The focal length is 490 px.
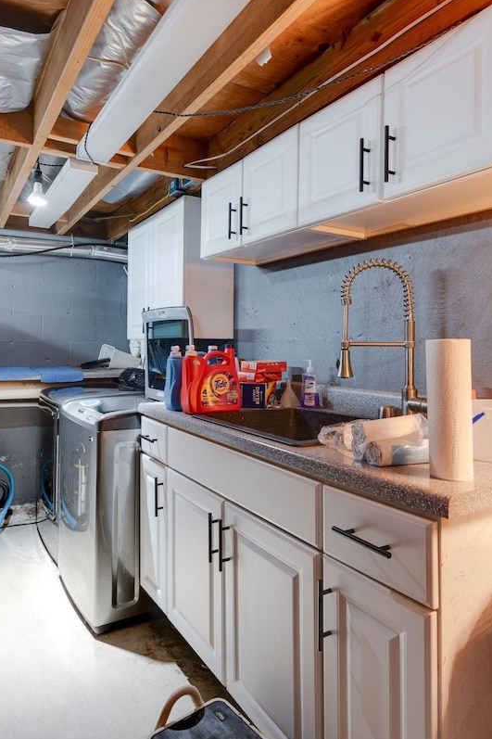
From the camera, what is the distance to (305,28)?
1.73 metres

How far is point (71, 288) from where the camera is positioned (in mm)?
3921

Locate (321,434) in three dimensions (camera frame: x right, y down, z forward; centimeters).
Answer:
(20, 17, 133)

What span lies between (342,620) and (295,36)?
6.20ft

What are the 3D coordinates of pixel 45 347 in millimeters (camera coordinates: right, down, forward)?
(-1585, -178, 3835)

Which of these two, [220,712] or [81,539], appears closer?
[220,712]

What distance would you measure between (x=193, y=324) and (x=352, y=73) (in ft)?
4.17

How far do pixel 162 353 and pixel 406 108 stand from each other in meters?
1.69

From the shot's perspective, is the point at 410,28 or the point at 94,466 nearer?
the point at 410,28

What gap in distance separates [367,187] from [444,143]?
0.27m

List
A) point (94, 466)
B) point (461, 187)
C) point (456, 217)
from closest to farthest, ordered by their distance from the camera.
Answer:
point (461, 187) → point (456, 217) → point (94, 466)

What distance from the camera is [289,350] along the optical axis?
2.39 m

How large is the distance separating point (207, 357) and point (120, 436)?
0.54 m

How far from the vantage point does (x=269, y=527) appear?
1354 mm

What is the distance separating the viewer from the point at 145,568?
2.14m

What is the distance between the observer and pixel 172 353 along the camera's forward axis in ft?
6.98

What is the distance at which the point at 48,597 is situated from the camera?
2439 millimetres

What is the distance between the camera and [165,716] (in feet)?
4.30

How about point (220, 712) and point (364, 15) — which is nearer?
point (220, 712)

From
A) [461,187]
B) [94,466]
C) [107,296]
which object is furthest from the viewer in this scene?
[107,296]

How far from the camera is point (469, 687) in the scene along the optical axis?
98 cm

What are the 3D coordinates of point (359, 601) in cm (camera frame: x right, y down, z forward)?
(24, 49, 107)

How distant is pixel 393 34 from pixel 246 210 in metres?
0.82
